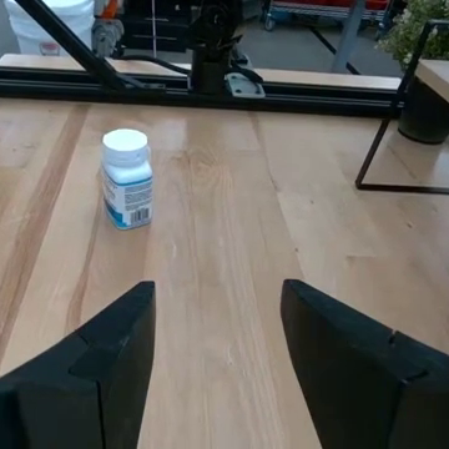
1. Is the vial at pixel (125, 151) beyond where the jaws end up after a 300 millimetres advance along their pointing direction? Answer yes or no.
No
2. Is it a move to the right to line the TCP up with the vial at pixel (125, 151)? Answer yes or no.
No
